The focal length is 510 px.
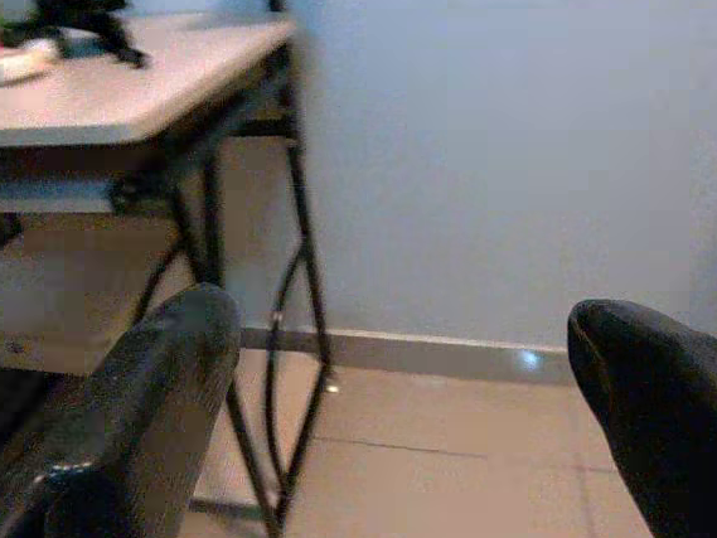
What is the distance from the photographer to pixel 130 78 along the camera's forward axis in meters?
0.431

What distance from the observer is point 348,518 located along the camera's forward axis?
85.3cm

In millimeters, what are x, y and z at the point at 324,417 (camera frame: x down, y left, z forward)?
(287, 65, 986)

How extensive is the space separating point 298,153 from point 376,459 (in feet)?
1.804

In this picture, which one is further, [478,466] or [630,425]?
[478,466]

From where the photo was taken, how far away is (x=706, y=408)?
0.064m

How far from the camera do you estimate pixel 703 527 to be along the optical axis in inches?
2.55

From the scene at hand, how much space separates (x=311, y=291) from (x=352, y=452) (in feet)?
1.000

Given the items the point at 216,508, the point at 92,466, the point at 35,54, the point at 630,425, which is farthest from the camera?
the point at 216,508

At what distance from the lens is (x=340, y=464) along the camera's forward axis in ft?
3.009

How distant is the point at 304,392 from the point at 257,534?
259 millimetres

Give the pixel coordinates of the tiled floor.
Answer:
[468,498]

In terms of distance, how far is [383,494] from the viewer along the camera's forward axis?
870 millimetres

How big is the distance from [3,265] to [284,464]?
608 millimetres

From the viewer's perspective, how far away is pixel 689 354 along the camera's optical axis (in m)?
0.070

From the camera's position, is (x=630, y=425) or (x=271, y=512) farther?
(x=271, y=512)

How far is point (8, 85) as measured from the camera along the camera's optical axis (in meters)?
0.440

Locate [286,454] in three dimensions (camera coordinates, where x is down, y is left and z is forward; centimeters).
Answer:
(32.9, 12.7, 90.9)
